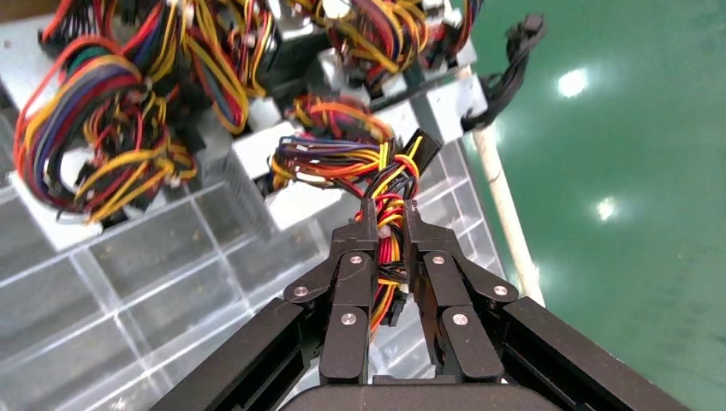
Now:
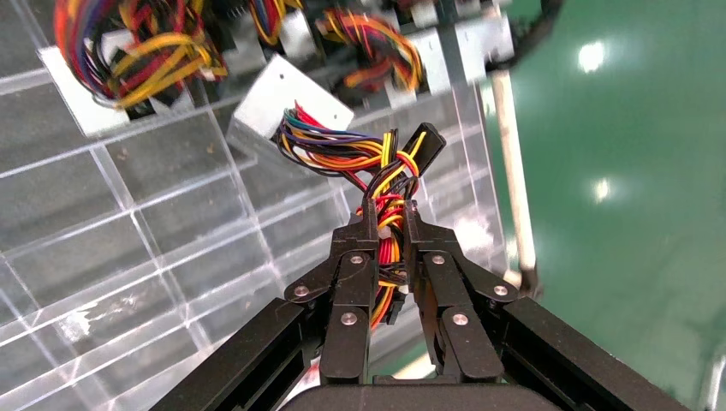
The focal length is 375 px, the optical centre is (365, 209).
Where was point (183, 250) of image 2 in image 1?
[174, 344]
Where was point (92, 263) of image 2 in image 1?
[76, 371]
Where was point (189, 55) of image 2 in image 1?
[152, 168]
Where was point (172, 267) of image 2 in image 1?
[162, 366]
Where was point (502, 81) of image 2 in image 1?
[482, 134]
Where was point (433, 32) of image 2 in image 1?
[404, 101]
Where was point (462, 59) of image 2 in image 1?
[437, 122]
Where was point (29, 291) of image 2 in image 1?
[8, 410]
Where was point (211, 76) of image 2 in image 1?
[177, 182]
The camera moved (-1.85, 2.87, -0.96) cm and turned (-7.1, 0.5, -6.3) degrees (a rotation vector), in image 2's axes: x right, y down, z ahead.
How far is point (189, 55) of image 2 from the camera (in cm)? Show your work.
Same point in image 1: (152, 168)
Lens distortion: small
With the camera's turn undone = (152, 168) rotated by (7.1, -0.5, 6.3) degrees = (151, 96)
Parallax in y = 96 - 55 = 41 px
Pixels from centre = 96 - 209 = -113 px
Depth = (focal length · move down - pixels from centre · move ahead) / parallax = (375 · 2.87 - (-113) · (-0.96)) / 41 = (1076.25 - 108.48) / 41 = 967.77 / 41 = 23.6 cm
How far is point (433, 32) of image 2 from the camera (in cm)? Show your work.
Same point in image 1: (404, 101)
Lens distortion: small
With the camera's turn undone = (404, 101) rotated by (7.1, -0.5, 6.3) degrees = (417, 54)
Parallax in y = 54 - 32 = 22 px
Pixels from centre = 54 - 209 = -155 px
Depth = (focal length · move down - pixels from centre · move ahead) / parallax = (375 · 2.87 - (-155) · (-0.96)) / 22 = (1076.25 - 148.8) / 22 = 927.45 / 22 = 42.2 cm
